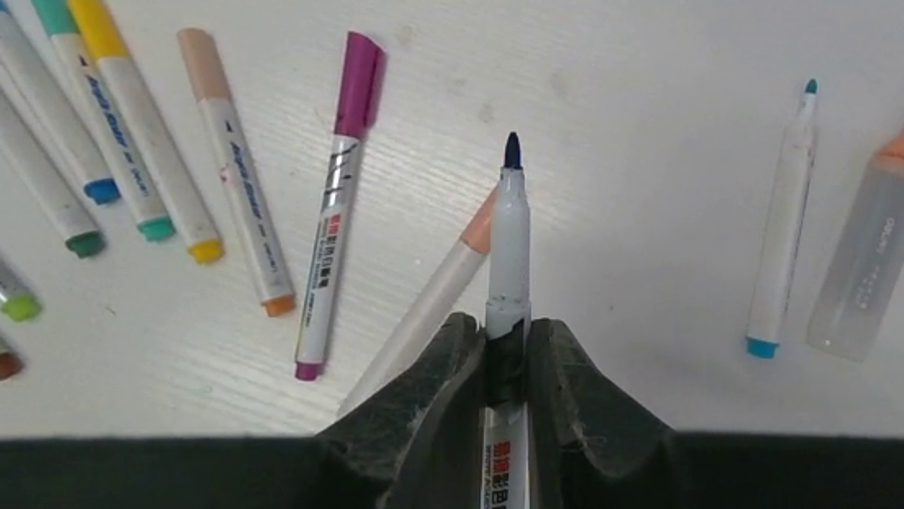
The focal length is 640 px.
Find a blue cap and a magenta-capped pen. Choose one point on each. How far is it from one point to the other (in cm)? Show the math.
Blue cap: pixel (764, 351), depth ≈ 25.0 cm
Magenta-capped pen: pixel (365, 61), depth ≈ 25.5 cm
Gap in the image plane ≈ 19.4 cm
Depth gap = 25.5 - 25.0 = 0.5 cm
Total distance = sqrt(gap in the image plane^2 + depth gap^2) = sqrt(19.4^2 + 0.5^2) = 19.4 cm
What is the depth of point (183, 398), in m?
0.266
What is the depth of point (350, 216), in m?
0.263
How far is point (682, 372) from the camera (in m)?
0.257
